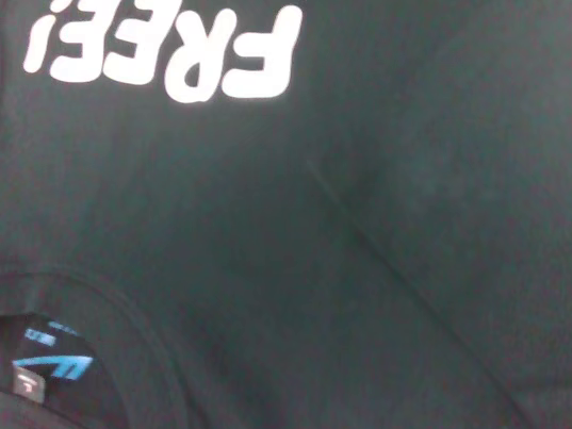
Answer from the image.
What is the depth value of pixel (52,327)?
About 12.3 in

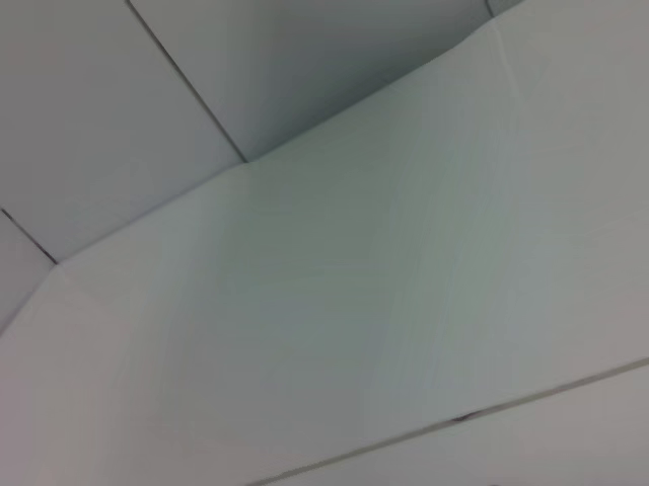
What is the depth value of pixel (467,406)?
About 12.7 in

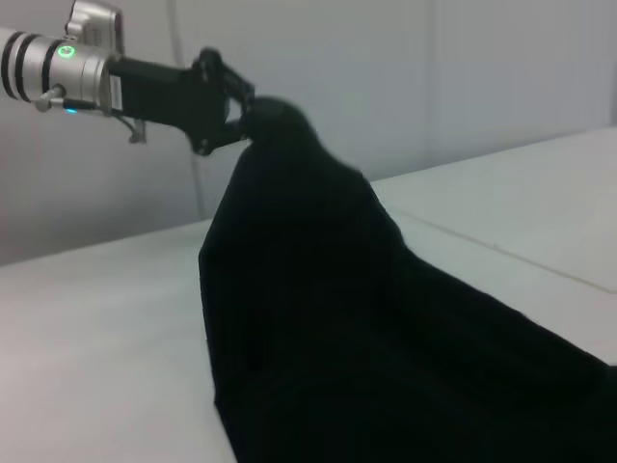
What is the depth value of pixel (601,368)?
About 14.5 in

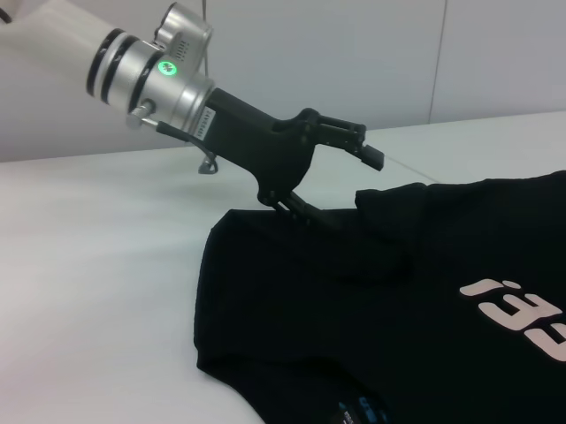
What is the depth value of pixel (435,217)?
About 20.3 in

